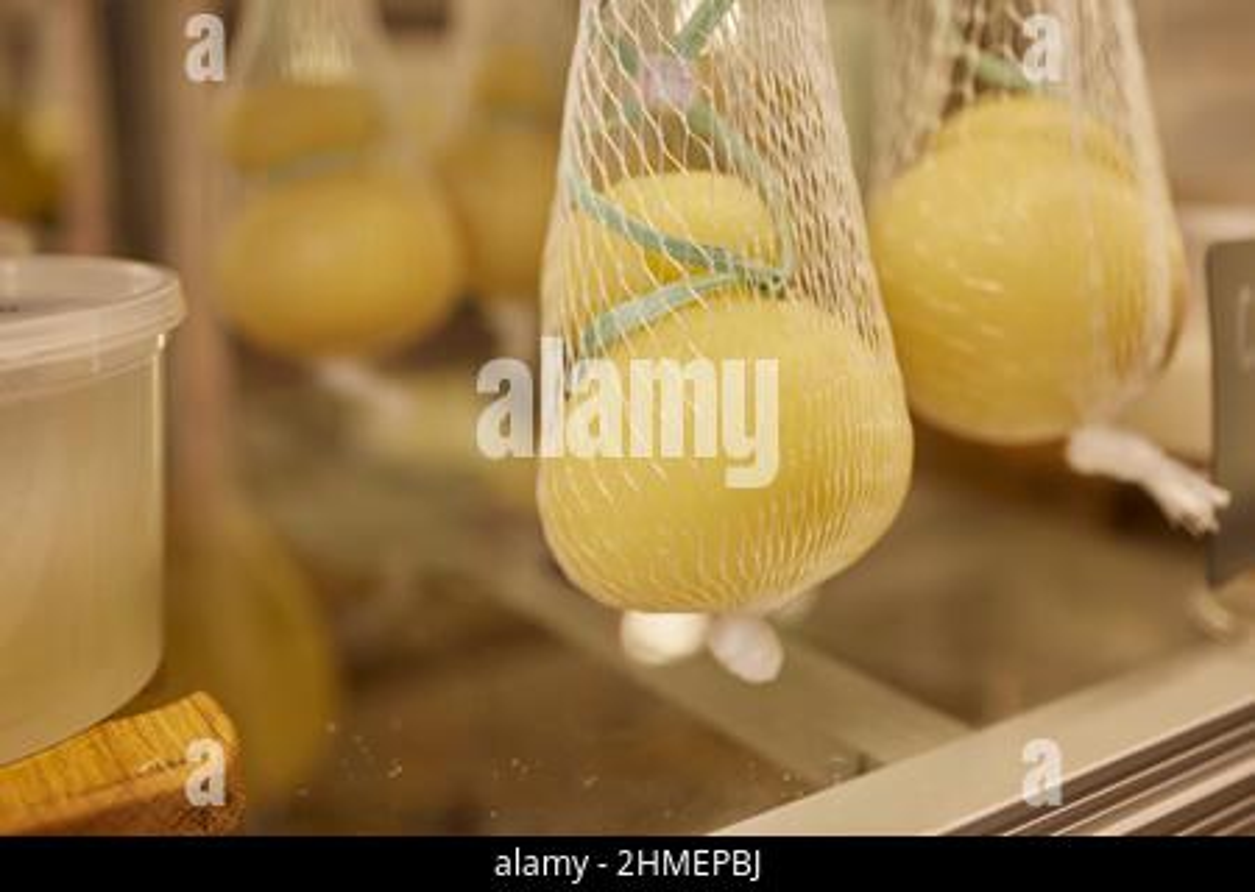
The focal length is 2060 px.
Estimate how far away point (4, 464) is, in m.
0.64
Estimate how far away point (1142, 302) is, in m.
0.72
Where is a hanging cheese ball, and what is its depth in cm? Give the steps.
Location: (693, 494)
Edge pixels: (567, 572), (896, 374)
Size in pixels = sqrt((896 - 567)**2 + (572 - 374)**2) = 384 px
Physical size ~ 11.8 cm
Distance = focal length * physical size / size in pixels = 2060 * 11.8 / 384 = 63.3 cm
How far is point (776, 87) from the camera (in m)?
0.65
